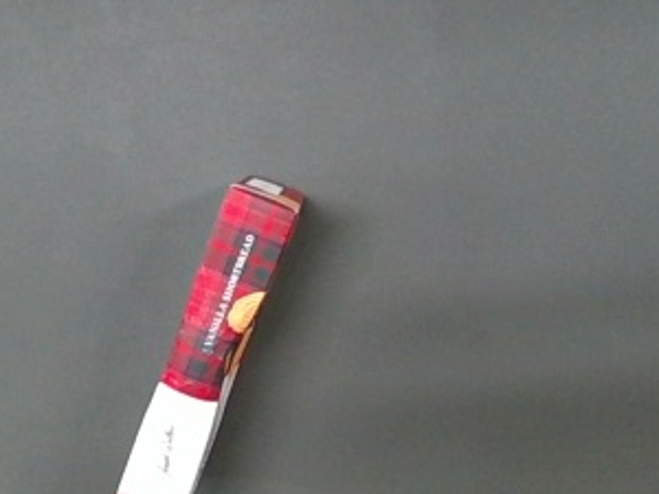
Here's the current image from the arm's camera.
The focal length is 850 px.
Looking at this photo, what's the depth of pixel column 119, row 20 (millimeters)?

roughly 540 mm

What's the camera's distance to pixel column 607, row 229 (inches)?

roughly 22.1 in

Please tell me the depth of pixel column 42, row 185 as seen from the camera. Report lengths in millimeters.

roughly 552 mm

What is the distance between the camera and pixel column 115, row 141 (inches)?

roughly 21.7 in

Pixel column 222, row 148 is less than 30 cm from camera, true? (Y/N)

N

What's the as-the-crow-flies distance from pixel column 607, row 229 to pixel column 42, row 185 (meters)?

roughly 0.370 m

